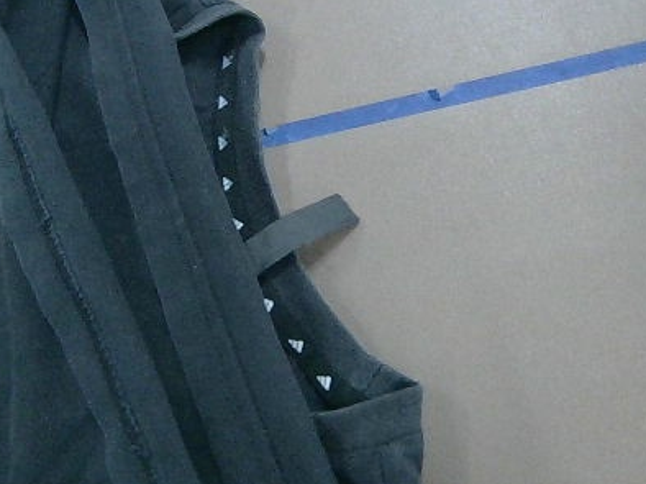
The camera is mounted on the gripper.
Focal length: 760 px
Q: How far is the surface at [40, 455] from where the picture was taken?
A: 28 centimetres
Q: Let me know the depth of the surface at [336, 120].
A: 33 centimetres
Q: At what distance from the camera does the surface at [9, 392] appear?
A: 29 centimetres
Q: Let me know the depth of the surface at [595, 305].
A: 28 centimetres
